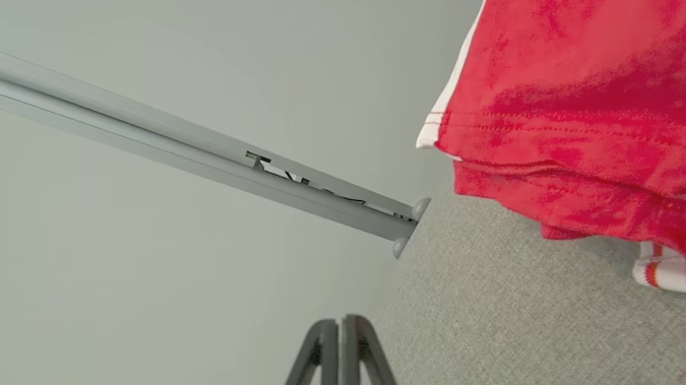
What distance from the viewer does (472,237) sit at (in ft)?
1.111

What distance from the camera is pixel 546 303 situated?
232 mm

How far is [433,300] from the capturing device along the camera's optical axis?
356mm

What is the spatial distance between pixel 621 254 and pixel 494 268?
0.316 feet

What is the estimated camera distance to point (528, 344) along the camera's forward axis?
0.229 metres

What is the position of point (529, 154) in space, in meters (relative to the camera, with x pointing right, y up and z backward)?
(0.066, 0.013, -0.184)

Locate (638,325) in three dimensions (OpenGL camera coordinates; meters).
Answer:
(0.108, -0.048, -0.179)

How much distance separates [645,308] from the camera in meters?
0.180

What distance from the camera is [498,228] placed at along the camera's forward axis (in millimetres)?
311

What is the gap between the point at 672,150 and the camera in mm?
146

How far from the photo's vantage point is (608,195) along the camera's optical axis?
0.543 feet

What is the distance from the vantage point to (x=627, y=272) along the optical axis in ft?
0.642

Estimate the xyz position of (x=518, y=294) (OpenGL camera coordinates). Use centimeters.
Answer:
(9.1, -5.2, -25.7)
